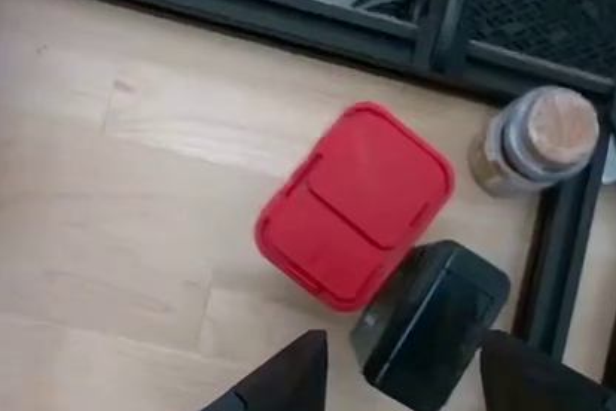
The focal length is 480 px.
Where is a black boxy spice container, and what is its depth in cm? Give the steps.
Location: (433, 308)
Opposite edges: (383, 392), (468, 250)
Apparent size = √((468 - 383)² + (392 - 250)²) = 165 px
Actual size ≈ 5.6 cm
Distance from the camera = focal length · actual size / apparent size = 480 · 5.6 / 165 = 16.3 cm
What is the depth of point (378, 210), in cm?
16.2
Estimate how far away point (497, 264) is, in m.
0.249
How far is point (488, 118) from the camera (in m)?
0.250
